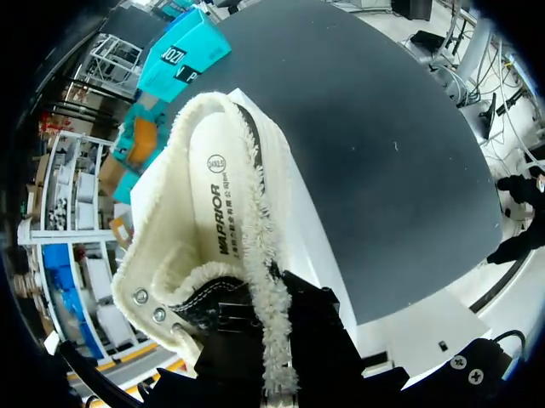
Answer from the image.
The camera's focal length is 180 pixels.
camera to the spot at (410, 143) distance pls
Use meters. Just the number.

0.225

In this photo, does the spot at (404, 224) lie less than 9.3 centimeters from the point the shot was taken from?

No.

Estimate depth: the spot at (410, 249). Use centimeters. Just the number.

22.1

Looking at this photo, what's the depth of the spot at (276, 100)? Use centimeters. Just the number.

31.8

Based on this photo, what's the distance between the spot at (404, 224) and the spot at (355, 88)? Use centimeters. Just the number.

25.7

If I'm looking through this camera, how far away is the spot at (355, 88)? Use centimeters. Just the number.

25.9

